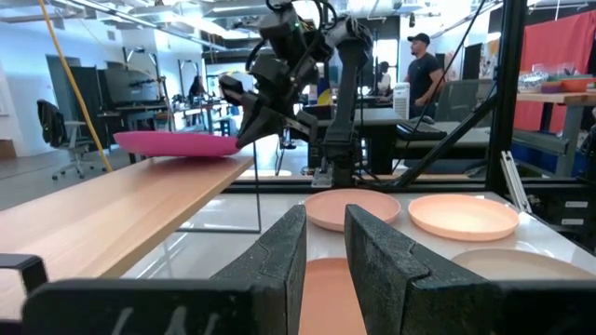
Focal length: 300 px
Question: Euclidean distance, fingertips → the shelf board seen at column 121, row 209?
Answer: 27.0cm.

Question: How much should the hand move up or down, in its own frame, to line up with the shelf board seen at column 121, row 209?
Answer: 8.4cm down.

